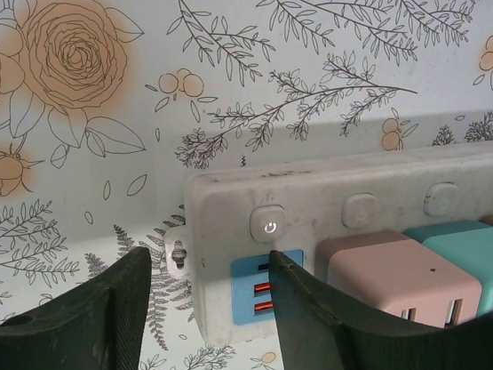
Prompt: Are the jaws nearer the socket strip or the blue USB block at <249, 271>?
Response: the blue USB block

